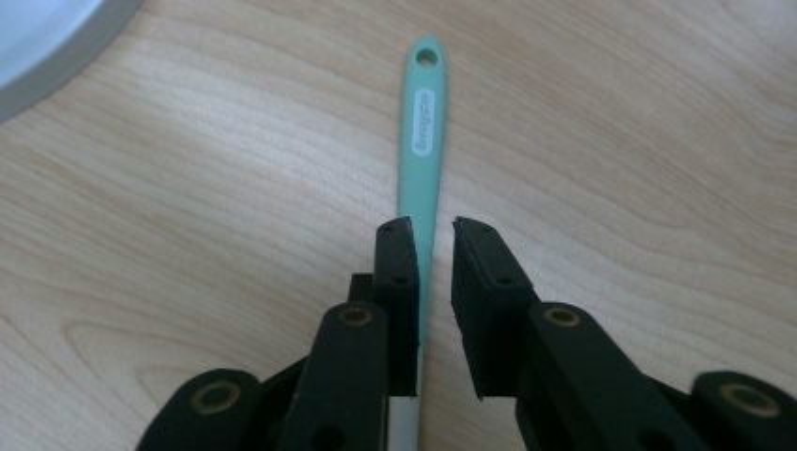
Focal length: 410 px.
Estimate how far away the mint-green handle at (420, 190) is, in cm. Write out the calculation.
Physical span ≈ 1.3 cm
Endpoints: (399, 189), (437, 191)
Span in pixels = sqrt((437 - 399)^2 + (191 - 189)^2) = 38 px
Distance from the camera = focal length * physical span / span in pixels = 410 * 1.3 / 38 = 14.0 cm
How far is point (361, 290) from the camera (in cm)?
8.8
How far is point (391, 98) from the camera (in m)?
0.148
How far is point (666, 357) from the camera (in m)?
0.139
